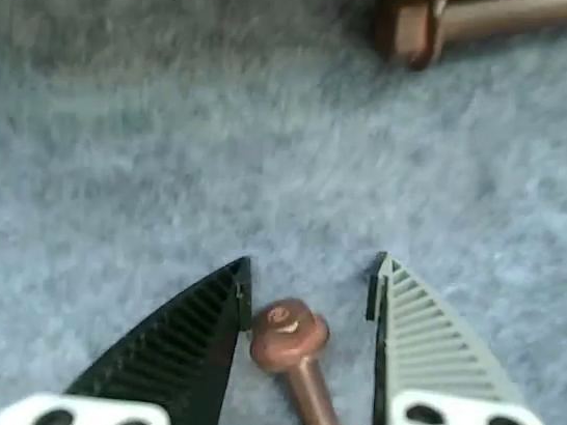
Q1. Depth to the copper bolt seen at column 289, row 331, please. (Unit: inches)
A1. 4.6 in

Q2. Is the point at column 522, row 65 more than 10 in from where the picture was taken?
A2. nope

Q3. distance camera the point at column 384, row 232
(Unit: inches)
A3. 4.8 in

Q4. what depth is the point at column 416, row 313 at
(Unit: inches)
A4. 4.1 in

